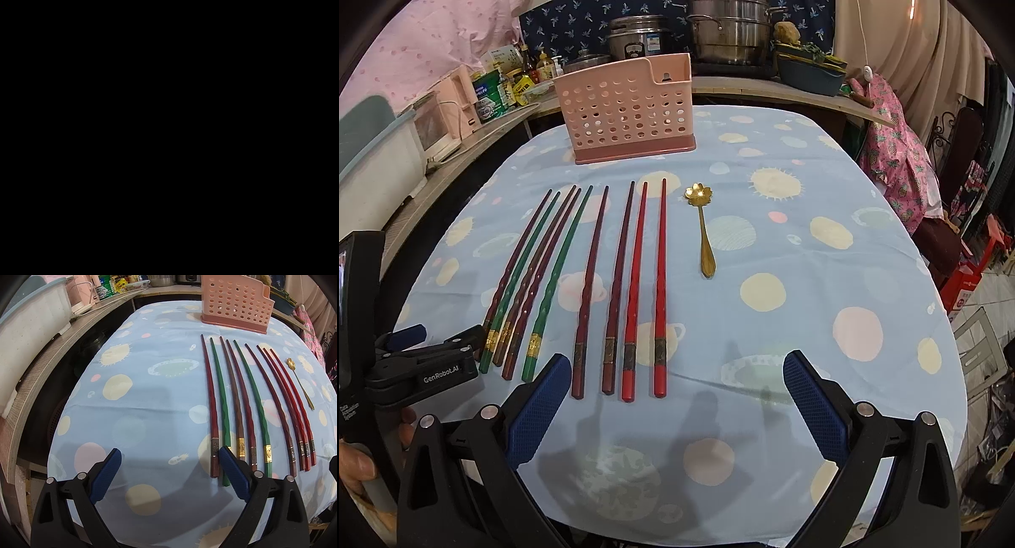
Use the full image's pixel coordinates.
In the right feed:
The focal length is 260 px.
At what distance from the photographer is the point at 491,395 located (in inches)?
6.04

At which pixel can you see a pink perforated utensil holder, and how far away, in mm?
[631, 113], 293 mm

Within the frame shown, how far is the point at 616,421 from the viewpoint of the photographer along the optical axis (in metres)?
0.144

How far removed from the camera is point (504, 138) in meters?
0.517

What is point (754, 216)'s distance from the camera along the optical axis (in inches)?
9.67

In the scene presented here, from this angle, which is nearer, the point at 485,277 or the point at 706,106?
the point at 485,277

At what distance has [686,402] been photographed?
5.91 inches

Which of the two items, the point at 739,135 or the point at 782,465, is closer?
the point at 782,465

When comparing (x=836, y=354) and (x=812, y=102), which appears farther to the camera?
(x=812, y=102)

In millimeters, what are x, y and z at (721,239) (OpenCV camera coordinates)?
(38, -39, 230)

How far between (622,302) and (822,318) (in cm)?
15.3

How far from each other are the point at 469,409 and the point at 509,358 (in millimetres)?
62

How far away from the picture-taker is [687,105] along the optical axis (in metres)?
0.291

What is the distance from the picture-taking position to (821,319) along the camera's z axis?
6.84 inches

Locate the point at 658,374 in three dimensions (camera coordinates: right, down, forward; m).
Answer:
(-0.012, 0.058, 0.159)

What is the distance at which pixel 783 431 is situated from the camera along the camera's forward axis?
13.2 centimetres

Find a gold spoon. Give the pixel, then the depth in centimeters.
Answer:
(705,229), 23.9 centimeters

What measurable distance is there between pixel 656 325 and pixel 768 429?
10.3cm

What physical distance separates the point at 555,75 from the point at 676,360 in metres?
1.235
